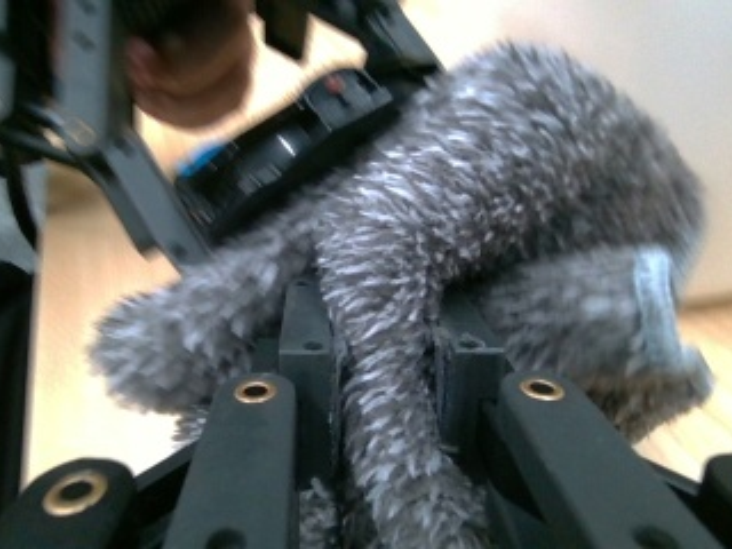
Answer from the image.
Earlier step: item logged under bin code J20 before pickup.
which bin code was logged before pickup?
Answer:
Bin code J20
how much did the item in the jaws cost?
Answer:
Can't tell its price from a photo.
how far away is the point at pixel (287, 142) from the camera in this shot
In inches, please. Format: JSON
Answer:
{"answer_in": 4.6}
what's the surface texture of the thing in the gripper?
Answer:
It's fluffy, with short fur-like tufts all over.
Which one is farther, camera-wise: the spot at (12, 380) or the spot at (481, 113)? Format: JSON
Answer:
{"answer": "spot at (12, 380)"}
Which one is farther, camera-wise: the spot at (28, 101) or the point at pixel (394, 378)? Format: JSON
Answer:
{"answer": "spot at (28, 101)"}
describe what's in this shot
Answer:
A dark gripper is holding a fluffy grey plush-like item above a light wood-coloured surface, with a hand and more dark hardware at the upper left.
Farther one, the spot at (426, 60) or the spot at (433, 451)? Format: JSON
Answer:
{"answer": "spot at (426, 60)"}
